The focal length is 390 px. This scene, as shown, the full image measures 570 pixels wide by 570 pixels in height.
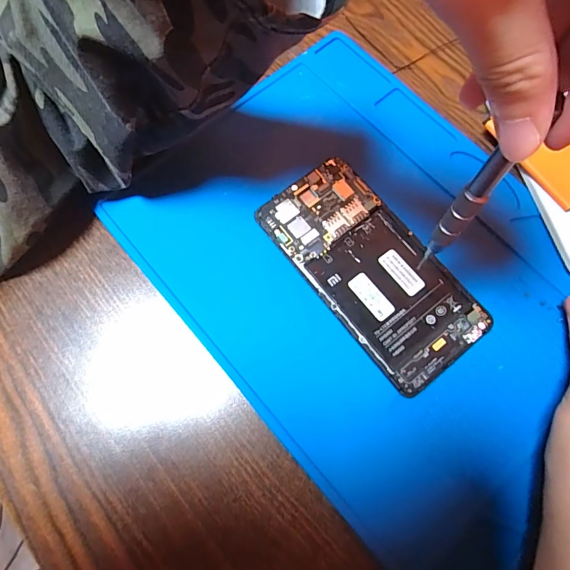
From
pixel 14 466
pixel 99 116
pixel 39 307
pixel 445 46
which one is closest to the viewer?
pixel 99 116

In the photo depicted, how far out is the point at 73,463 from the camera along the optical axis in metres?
0.217

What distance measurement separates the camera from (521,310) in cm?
24.3

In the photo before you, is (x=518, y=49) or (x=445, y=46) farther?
(x=445, y=46)

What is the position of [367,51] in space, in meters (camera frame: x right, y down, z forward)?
(0.064, -0.179, 0.301)

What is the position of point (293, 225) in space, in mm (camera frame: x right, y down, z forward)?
(6, -38, 250)

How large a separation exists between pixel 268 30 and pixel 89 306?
185 mm

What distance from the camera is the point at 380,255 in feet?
0.814

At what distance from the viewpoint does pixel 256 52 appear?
0.176 meters

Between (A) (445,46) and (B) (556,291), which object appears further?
(A) (445,46)

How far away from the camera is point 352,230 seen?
0.251 m

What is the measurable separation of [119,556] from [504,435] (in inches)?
8.51

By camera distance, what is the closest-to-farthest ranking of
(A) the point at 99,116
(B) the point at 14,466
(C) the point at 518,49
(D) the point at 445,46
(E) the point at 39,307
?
(C) the point at 518,49 < (A) the point at 99,116 < (B) the point at 14,466 < (E) the point at 39,307 < (D) the point at 445,46

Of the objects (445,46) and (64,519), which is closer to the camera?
(64,519)

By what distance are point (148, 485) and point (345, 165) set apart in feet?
0.746

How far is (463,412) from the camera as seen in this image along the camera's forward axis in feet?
0.730

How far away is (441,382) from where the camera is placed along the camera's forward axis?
22.9cm

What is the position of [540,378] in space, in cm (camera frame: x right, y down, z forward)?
(14.9, 5.4, 22.9)

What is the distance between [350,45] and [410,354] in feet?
0.778

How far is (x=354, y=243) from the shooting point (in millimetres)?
250

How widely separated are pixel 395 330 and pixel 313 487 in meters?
0.100

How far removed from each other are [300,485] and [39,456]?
0.147 m

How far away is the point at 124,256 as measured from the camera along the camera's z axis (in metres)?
0.253
